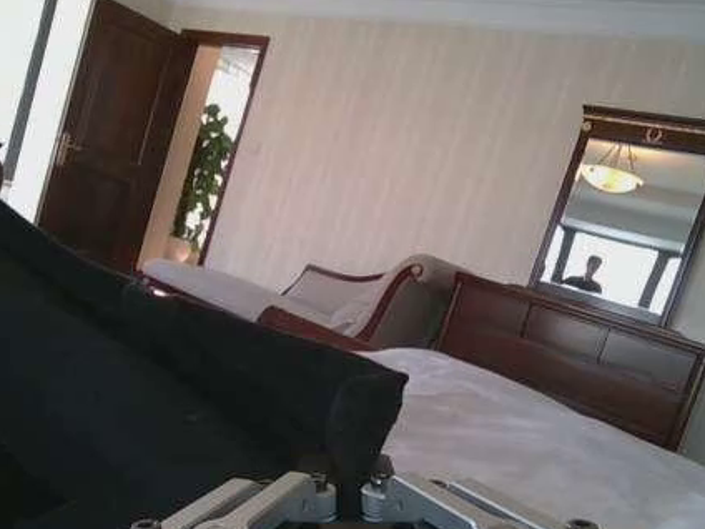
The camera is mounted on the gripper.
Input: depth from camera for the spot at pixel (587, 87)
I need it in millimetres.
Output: approx. 3582 mm
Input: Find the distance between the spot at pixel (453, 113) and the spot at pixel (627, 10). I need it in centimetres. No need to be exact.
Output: approx. 101 cm
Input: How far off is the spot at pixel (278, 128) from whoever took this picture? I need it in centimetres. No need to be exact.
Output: approx. 463 cm
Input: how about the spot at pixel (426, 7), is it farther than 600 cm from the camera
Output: nope
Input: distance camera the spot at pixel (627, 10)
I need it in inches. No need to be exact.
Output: approx. 139 in
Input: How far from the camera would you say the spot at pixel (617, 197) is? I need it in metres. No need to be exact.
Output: approx. 3.38 m
